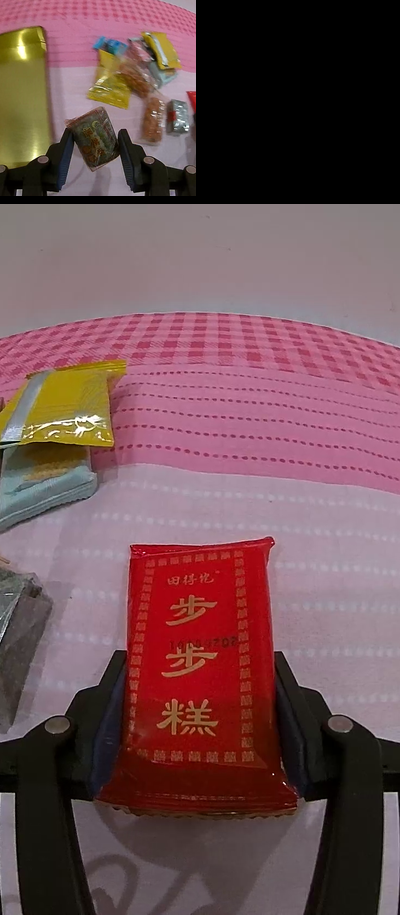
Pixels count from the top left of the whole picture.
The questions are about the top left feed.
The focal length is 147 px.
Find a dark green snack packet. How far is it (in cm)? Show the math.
Location: (92, 130)
Edges: (77, 147), (113, 128)
Size in the image = √((113 - 77)² + (147 - 128)²) = 41 px
Real size ≈ 3.1 cm
Depth = focal length × real size / size in the image = 147 × 3.1 / 41 = 11.1 cm
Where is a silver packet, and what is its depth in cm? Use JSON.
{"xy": [177, 119], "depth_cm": 22.7}
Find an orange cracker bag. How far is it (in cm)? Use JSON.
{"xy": [152, 121], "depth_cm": 21.9}
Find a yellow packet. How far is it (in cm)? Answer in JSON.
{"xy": [110, 87], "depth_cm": 24.9}
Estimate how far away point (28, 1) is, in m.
0.326
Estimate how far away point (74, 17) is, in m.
0.316
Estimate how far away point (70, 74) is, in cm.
26.0
